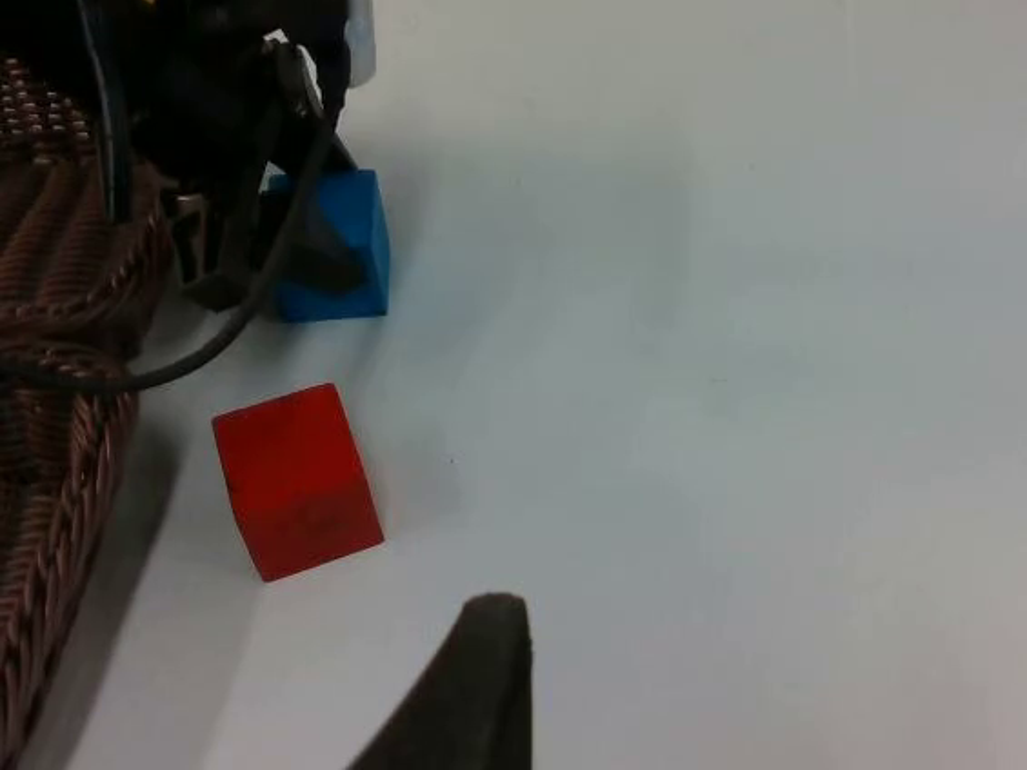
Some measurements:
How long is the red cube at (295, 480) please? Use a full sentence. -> Lengthwise, the red cube at (295, 480) comes in at around 2.6 inches.
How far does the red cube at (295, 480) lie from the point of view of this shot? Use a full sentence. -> The estimated depth of the red cube at (295, 480) from the camera is 15.8 inches.
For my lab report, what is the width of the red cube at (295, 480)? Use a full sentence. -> The span of the red cube at (295, 480) from edge to edge is 1.9 inches.
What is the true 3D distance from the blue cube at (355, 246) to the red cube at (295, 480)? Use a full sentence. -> Measured point to point, the blue cube at (355, 246) and the red cube at (295, 480) are 4.9 inches apart.
